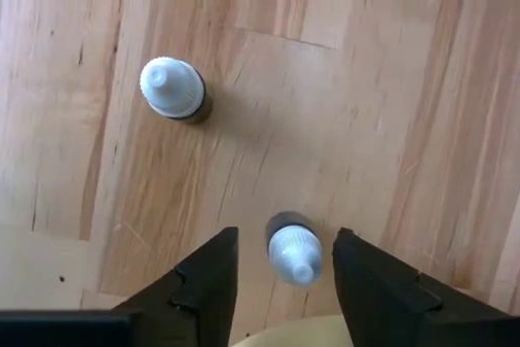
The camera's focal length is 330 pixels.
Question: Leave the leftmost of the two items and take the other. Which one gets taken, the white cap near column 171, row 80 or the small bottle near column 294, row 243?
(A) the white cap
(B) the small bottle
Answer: (B)

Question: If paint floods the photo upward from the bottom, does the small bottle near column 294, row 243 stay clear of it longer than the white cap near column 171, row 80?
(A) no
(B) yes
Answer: (A)

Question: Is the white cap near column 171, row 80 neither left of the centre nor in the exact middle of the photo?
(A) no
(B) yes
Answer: (A)

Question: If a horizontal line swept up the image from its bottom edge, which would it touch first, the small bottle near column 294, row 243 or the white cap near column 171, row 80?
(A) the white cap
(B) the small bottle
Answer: (B)

